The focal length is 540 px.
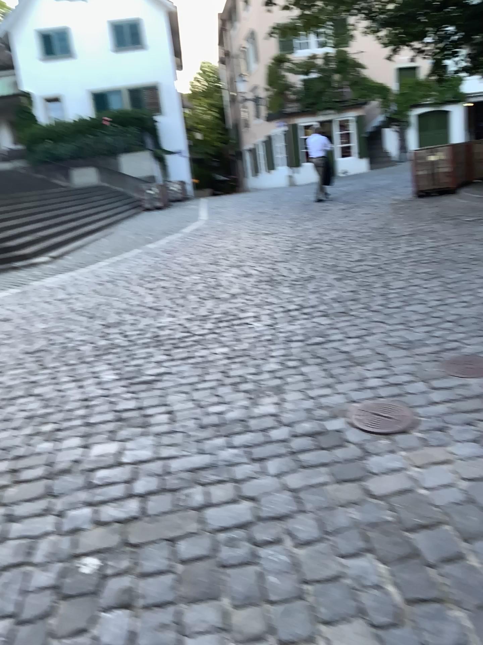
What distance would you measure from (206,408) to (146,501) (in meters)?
0.84

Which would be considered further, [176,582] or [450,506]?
[450,506]

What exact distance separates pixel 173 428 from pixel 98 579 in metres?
1.02

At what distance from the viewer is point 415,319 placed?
3854mm

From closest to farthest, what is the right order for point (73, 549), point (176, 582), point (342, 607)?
point (342, 607)
point (176, 582)
point (73, 549)

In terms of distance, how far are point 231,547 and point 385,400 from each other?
4.04ft

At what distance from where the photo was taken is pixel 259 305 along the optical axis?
4.78m

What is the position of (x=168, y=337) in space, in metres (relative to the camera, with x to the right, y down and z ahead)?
(-0.57, 0.17, 4.22)

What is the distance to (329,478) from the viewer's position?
2.15 metres

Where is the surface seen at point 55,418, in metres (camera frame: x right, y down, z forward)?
(-1.04, 0.58, 3.02)

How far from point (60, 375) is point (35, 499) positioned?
1.54 m

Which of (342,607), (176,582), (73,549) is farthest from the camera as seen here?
(73,549)

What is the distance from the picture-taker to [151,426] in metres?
2.79

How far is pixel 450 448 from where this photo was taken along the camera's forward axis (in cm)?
226

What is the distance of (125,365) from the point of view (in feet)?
12.3

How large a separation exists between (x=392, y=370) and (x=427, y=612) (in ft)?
5.58

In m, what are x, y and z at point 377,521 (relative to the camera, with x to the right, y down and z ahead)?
(0.48, 0.72, 1.87)

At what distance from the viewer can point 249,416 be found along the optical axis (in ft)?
9.10

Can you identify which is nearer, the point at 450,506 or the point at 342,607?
the point at 342,607

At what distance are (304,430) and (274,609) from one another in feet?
3.43

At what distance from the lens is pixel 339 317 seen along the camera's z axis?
13.6ft

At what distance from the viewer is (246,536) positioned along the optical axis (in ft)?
6.16
